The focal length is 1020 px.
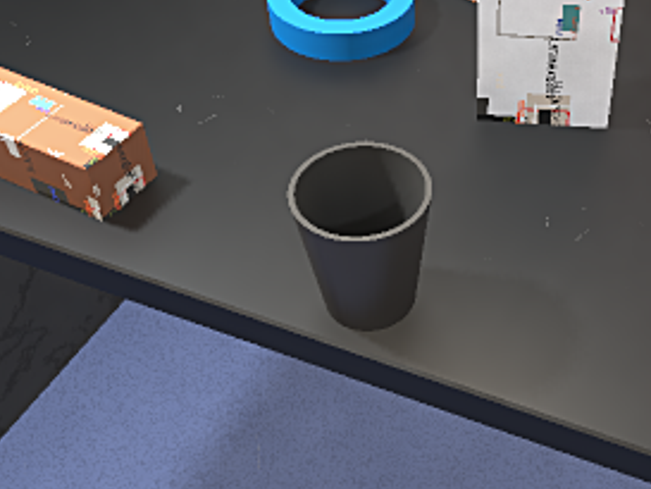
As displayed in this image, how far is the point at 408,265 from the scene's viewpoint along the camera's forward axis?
55.4 cm

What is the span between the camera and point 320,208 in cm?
58.1

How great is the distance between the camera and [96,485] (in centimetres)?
134.5

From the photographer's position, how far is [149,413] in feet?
4.61

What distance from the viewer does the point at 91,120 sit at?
66.4 centimetres

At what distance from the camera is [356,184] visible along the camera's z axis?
0.58m

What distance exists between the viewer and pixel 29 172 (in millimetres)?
676

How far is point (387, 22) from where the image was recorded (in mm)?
746
